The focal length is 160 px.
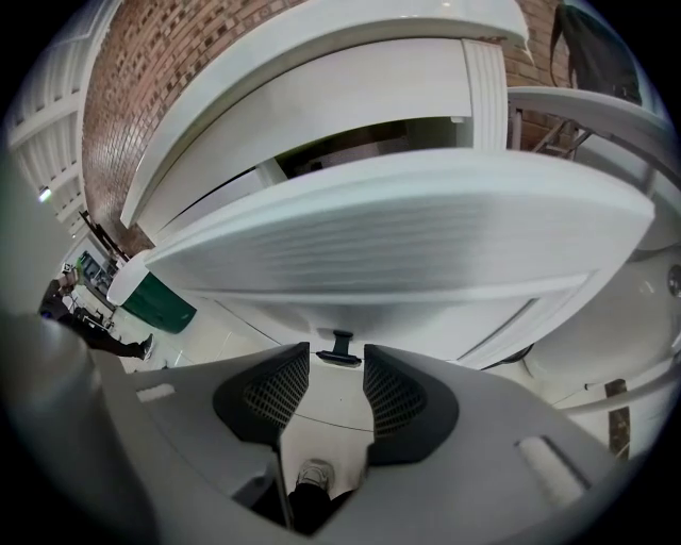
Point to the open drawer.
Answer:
[404, 229]

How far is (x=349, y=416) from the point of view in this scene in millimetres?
432

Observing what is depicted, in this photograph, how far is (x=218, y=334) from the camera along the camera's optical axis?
82.4cm

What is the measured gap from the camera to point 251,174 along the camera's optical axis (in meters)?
0.20

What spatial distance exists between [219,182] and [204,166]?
40 mm

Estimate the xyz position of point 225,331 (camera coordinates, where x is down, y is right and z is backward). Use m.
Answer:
(0.388, -0.706, -0.828)

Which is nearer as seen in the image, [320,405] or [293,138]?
[293,138]

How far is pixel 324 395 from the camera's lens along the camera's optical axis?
0.50m

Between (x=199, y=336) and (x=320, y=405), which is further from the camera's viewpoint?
(x=199, y=336)

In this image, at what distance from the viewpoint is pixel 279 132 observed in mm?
159

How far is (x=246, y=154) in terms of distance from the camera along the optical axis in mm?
183

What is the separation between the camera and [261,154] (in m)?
0.18

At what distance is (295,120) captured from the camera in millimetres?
148

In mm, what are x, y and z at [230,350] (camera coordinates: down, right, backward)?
(450, -599, -723)

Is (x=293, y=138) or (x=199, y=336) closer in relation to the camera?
(x=293, y=138)

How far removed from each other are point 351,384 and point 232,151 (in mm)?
705

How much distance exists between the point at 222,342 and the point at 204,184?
36.30 inches

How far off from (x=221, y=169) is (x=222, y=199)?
0.193 ft
